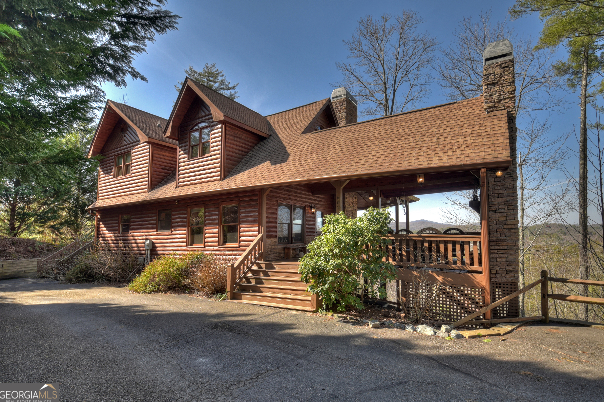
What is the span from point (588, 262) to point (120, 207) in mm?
23463

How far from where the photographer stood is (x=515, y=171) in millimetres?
8219

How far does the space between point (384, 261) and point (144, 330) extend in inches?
239

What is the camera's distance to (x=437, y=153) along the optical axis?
8.15 meters

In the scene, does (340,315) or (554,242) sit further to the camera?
(554,242)

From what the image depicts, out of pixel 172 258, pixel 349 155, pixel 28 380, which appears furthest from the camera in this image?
pixel 172 258

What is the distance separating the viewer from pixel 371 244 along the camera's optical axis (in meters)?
7.50

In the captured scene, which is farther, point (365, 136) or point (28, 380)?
point (365, 136)

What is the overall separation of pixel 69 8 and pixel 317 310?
29.3 ft

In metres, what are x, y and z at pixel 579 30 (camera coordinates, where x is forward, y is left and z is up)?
(13.06, -12.35, 7.58)

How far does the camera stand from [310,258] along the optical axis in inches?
312

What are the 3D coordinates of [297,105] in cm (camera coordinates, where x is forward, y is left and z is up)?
(1639, 26, 533)

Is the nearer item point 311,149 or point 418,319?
point 418,319

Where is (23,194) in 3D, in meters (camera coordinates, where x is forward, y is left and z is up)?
(20.12, 19.01, 0.47)

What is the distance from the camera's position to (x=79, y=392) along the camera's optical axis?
11.9 feet

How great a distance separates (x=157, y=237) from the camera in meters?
14.5

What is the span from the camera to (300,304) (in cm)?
826

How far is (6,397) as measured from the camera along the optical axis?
3.59 meters

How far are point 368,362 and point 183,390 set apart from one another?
2748mm

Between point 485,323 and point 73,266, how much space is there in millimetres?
19145

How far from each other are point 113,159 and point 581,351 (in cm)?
2102

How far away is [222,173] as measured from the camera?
12.6 meters

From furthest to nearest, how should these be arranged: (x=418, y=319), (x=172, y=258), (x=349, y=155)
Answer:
1. (x=172, y=258)
2. (x=349, y=155)
3. (x=418, y=319)
